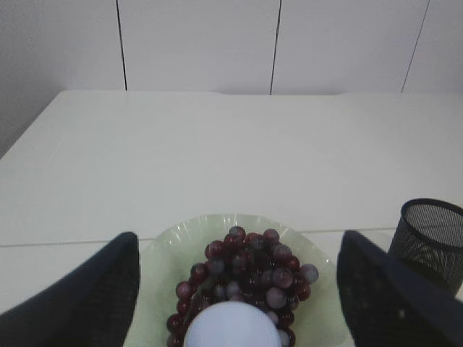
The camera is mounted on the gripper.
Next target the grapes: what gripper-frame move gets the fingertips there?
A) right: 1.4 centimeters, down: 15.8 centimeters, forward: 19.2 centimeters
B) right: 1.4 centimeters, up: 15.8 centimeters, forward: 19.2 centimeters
A
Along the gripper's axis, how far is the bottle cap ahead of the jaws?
1.2 centimeters
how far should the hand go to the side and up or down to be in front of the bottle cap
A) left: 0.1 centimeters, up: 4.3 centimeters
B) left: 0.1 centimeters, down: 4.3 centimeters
B
